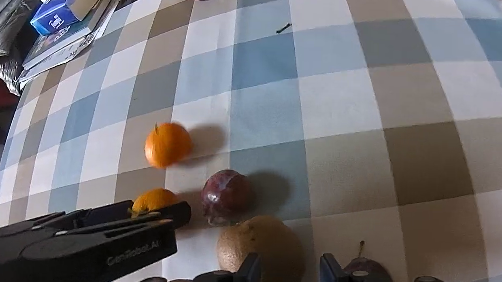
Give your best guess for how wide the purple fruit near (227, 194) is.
4.0 cm
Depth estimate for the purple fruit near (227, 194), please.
20.7 cm
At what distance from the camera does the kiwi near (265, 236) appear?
17.9 cm
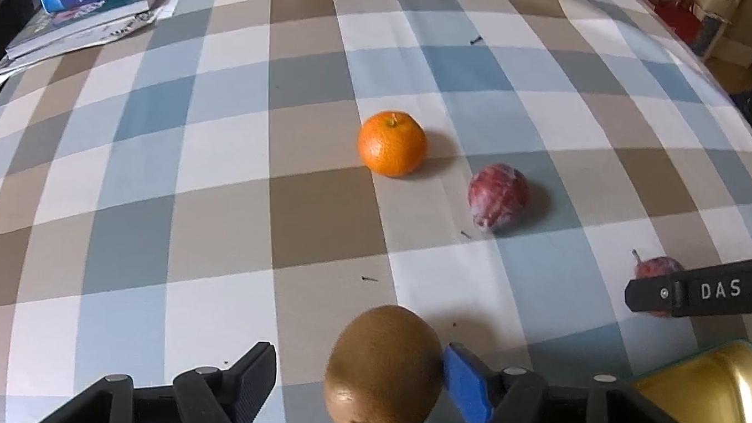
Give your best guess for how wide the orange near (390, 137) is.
4.1 cm
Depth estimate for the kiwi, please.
13.8 cm
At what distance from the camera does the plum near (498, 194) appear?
21.2 cm
